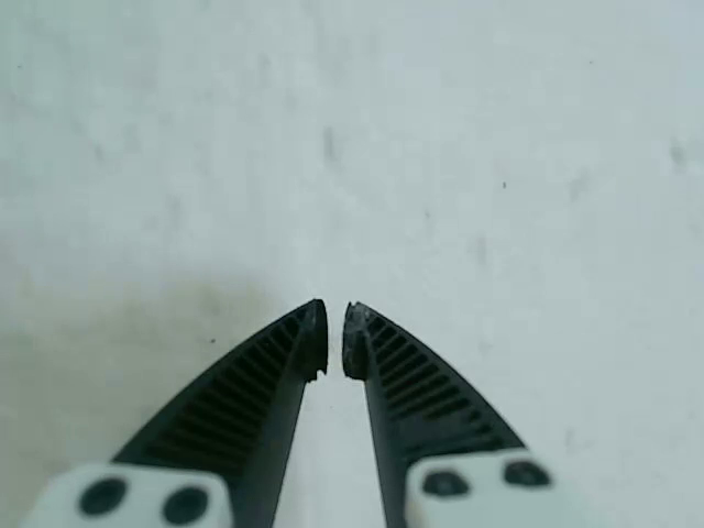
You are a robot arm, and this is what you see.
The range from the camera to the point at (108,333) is 5.3 inches.
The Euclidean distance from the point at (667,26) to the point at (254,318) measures 8.9 inches.
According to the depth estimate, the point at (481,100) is 7.3 inches from the camera.
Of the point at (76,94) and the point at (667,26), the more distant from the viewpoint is the point at (667,26).
